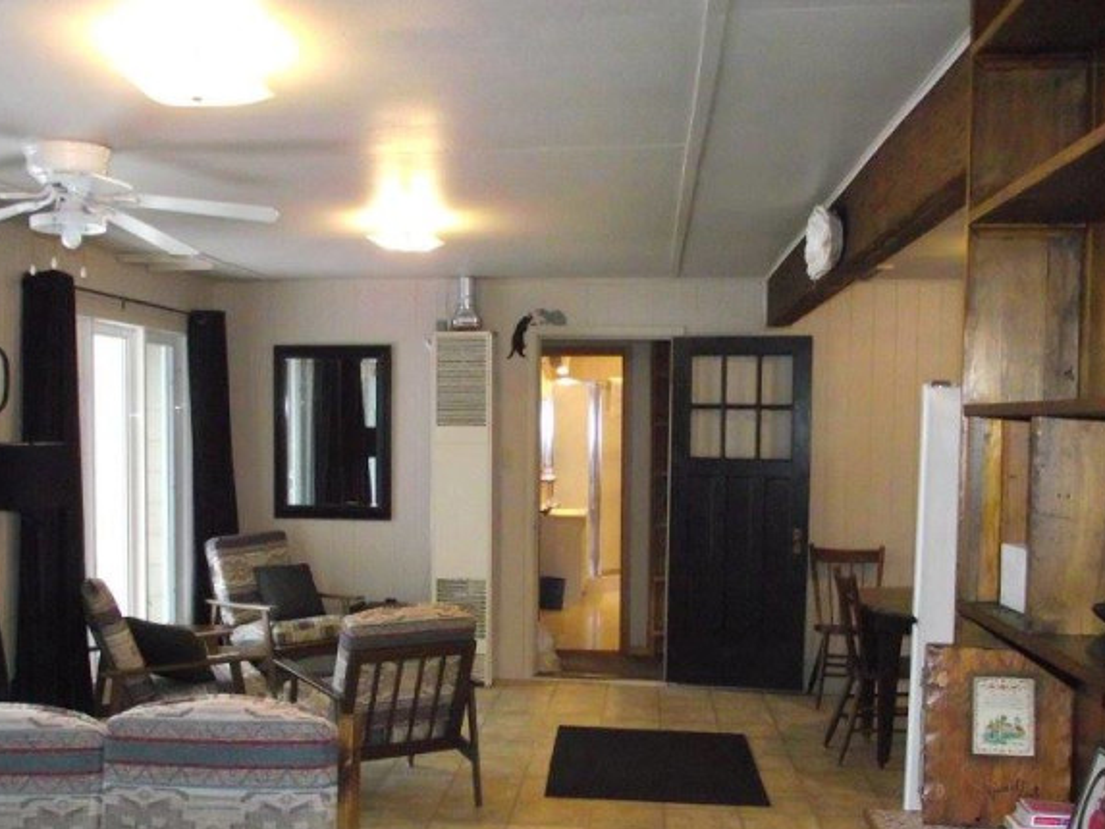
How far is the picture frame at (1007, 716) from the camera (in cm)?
199.5
